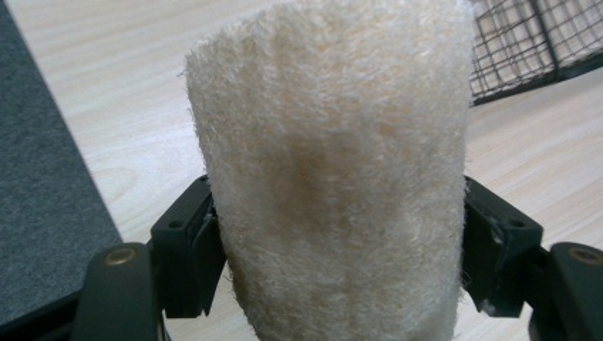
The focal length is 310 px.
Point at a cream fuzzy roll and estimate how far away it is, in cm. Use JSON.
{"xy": [334, 171], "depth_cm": 5.4}
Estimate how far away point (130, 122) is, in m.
0.181
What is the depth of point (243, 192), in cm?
6.1
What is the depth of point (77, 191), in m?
0.774
